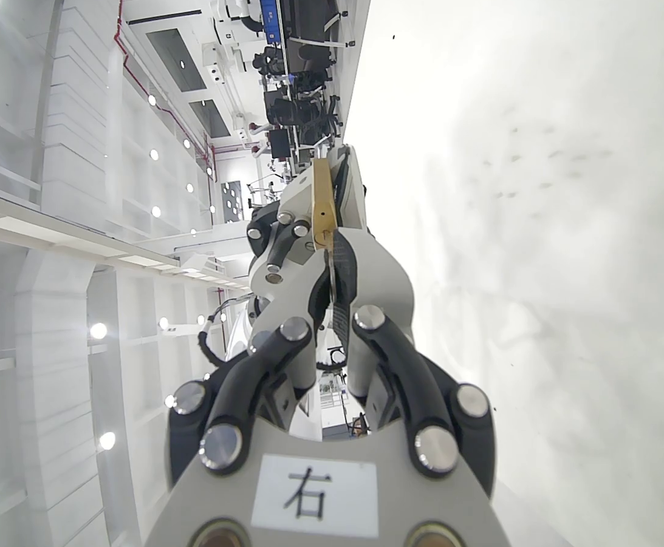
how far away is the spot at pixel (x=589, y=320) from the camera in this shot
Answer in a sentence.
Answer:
The spot at pixel (x=589, y=320) has a depth from the camera of 6.3 inches.
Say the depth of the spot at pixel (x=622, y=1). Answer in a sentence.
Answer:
The camera is separated from the spot at pixel (x=622, y=1) by 3.8 inches.
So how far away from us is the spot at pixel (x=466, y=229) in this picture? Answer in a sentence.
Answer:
From the viewpoint of this photo, the spot at pixel (x=466, y=229) is 10.1 inches away.
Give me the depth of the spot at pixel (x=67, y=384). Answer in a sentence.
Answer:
From where the picture was taken, the spot at pixel (x=67, y=384) is about 108.3 inches away.
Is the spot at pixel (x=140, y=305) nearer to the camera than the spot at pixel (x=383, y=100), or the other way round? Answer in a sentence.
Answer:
Comparing the spot at pixel (x=383, y=100) and the spot at pixel (x=140, y=305), the smaller distance from the camera belongs to the spot at pixel (x=383, y=100).
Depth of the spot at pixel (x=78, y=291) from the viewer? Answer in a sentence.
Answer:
In camera coordinates, the spot at pixel (x=78, y=291) has a depth of 118.8 inches.
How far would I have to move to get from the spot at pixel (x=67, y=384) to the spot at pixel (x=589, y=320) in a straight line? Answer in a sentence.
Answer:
A string stretched from the spot at pixel (x=67, y=384) to the spot at pixel (x=589, y=320) would measure 156.4 inches.
